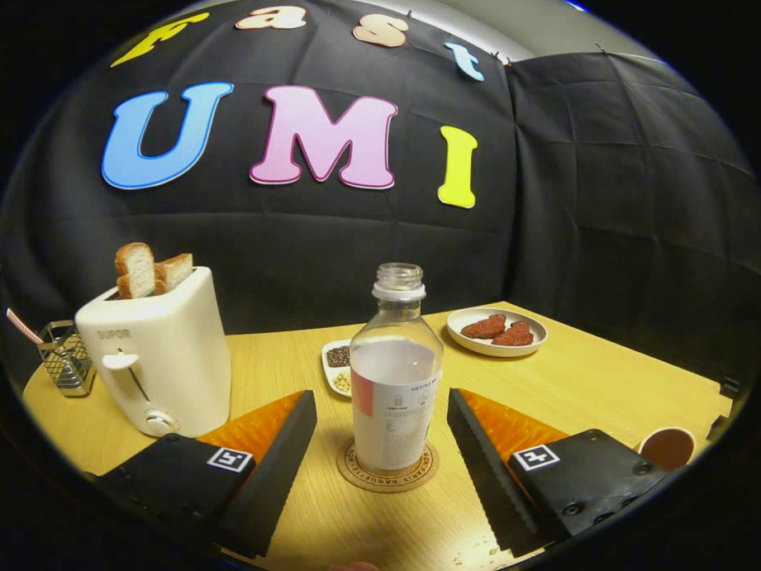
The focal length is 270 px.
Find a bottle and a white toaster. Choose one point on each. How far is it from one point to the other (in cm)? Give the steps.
Bottle: at (397, 346), depth ≈ 15.2 cm
White toaster: at (165, 344), depth ≈ 14.2 cm
Difference across the image ≈ 16.6 cm
Depth difference = 15.2 − 14.2 = 1.0 cm
Straight-line distance = √(difference across the image² + depth difference²) = √(16.6² + 1.0²) = 16.6 cm
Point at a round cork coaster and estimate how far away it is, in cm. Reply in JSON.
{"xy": [400, 481], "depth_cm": 17.2}
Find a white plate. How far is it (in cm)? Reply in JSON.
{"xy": [463, 317], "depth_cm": 56.2}
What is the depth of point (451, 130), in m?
0.695
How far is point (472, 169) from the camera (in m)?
0.773
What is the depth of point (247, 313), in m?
0.502
